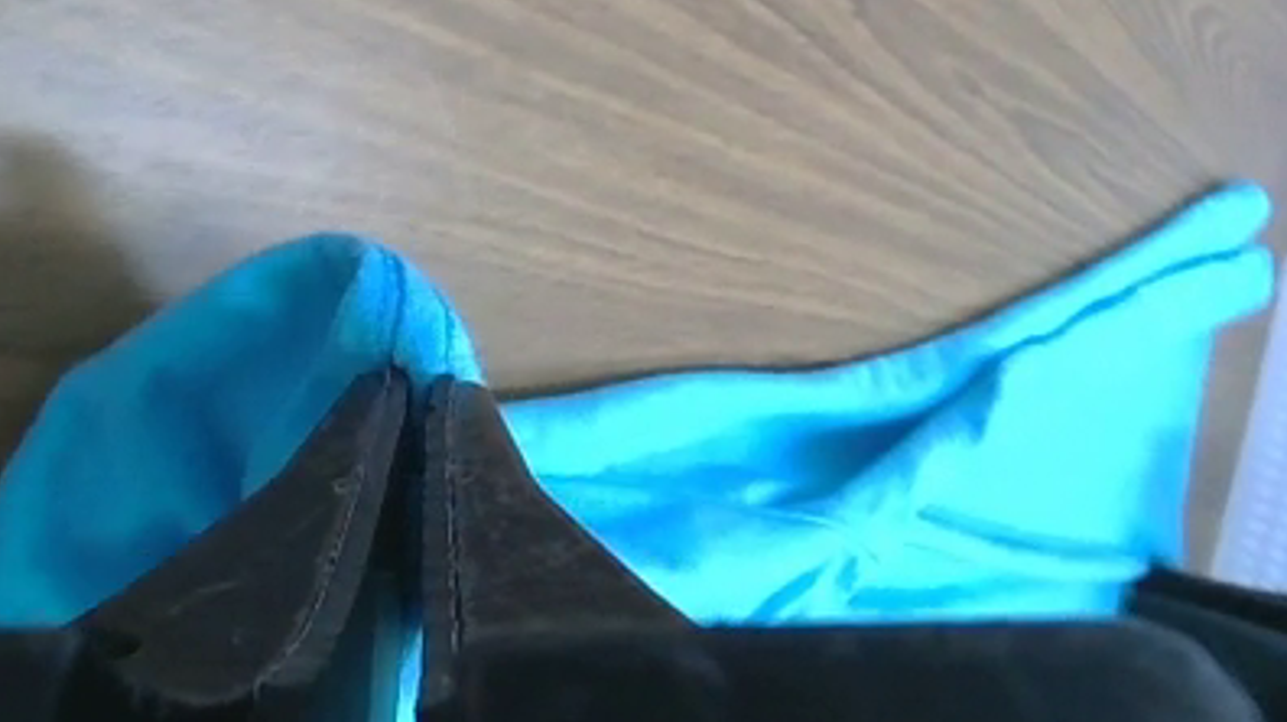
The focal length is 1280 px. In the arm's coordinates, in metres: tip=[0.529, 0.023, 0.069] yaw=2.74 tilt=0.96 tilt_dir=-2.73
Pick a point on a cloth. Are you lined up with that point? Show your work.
Cloth: pixel (703, 473)
Spot straight below the gripper: (183, 312)
Offset right in the picture ≈ 0.125 m
Offset up in the picture ≈ -0.063 m
Picture right, in the arm's axes = (cos(yaw), sin(yaw)) = (cos(2.74), sin(2.74)) = (-0.920, 0.391)
Picture up, in the arm's axes = (-sin(yaw), cos(yaw)) = (-0.391, -0.920)
Move = offset right × picture right + offset up × picture up = 0.125 × (-0.920, 0.391) + (-0.063) × (-0.391, -0.920) = (-0.090, 0.107) m
New position = tip + move = (0.529, 0.023) + (-0.090, 0.107) = (0.439, 0.130) m
Length of the move = √((-0.090)² + 0.107²) = 0.140 m
Lined up (within 0.02 m)? 0.140 ≥ 0.02, so no
